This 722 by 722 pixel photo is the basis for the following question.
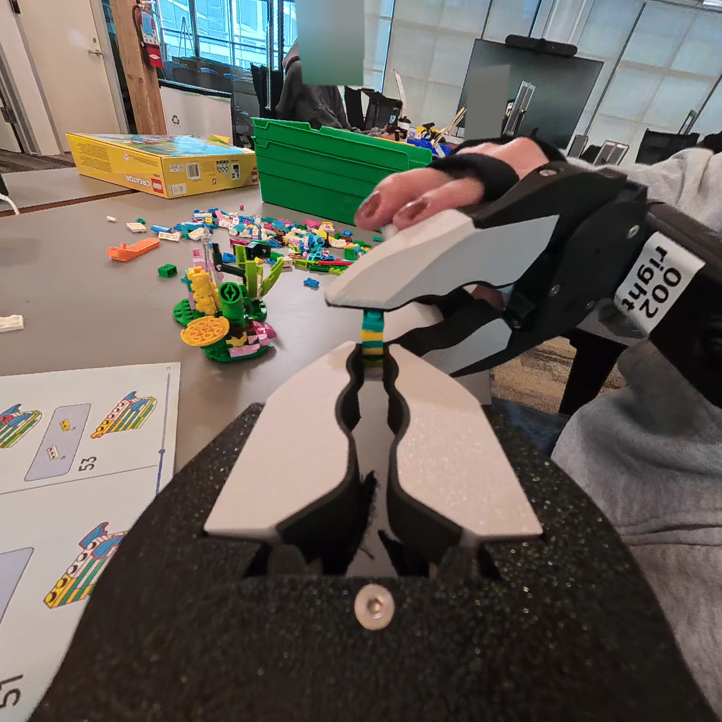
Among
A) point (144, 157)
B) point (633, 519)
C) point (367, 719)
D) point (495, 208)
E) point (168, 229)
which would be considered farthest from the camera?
point (144, 157)

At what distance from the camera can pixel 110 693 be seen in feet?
0.135

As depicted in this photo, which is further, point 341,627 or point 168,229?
point 168,229

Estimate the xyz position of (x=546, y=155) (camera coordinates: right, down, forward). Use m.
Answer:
(0.102, -0.112, 0.185)

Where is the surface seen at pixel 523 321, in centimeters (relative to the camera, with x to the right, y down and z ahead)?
(8.4, -2.1, 17.1)

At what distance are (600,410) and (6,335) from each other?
0.455 metres

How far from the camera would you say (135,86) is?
115.79 inches

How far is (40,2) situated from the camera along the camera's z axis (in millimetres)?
3291

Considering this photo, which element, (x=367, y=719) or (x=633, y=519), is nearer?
(x=367, y=719)

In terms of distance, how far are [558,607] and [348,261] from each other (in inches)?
17.52

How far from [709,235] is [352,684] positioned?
0.666ft

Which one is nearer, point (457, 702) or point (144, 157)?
point (457, 702)

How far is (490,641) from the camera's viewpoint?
44mm

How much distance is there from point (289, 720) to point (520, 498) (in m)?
0.053

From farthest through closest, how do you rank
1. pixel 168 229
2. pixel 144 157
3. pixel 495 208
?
pixel 144 157
pixel 168 229
pixel 495 208

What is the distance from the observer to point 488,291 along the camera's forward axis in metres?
0.183

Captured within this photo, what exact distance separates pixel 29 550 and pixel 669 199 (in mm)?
428

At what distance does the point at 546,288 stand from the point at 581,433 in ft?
0.642

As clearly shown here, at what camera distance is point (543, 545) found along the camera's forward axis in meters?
0.059

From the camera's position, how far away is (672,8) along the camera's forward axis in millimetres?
4402

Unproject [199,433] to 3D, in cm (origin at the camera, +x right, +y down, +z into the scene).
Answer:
(-9.7, 4.4, 20.6)

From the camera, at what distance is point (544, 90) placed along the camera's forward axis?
4469mm

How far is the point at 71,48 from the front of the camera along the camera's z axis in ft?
11.808
